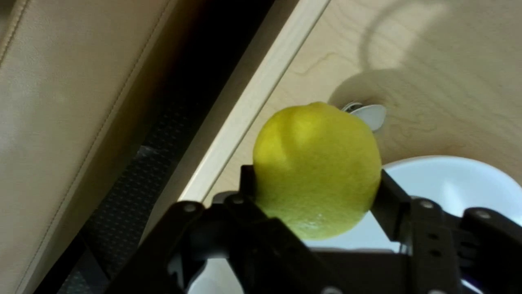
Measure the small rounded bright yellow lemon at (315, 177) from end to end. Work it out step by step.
Physical size ≈ 7.0 cm
Opposite edges: (312, 240), (320, 102)
Size in pixels = √((320 − 312)² + (240 − 102)²) = 138 px
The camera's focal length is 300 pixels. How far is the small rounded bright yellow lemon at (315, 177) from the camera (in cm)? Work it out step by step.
Distance = focal length × physical size / size in pixels = 300 × 7.0 / 138 = 15.2 cm
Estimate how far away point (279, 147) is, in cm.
14.5
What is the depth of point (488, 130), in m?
0.27
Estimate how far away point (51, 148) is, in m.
0.25
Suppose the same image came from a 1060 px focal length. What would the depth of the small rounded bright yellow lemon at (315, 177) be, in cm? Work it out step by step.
Distance = focal length × physical size / size in pixels = 1060 × 7.0 / 138 = 53.8 cm
